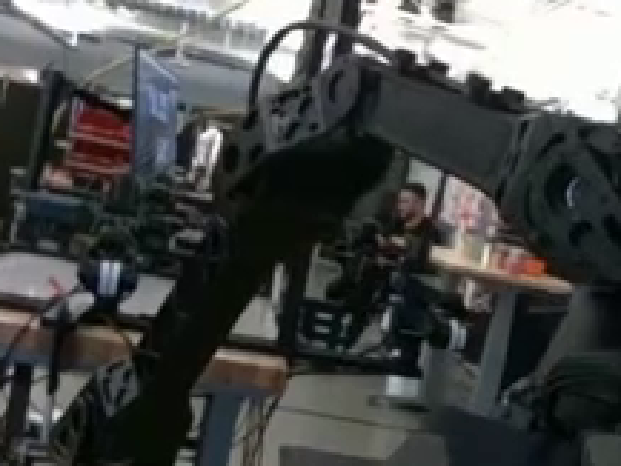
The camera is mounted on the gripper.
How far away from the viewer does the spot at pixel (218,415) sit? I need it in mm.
1735
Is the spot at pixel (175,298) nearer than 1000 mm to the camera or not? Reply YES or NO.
YES
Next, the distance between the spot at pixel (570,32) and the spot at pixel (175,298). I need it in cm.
483.1
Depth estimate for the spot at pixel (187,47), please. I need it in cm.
542.5
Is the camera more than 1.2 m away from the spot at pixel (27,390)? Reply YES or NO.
YES
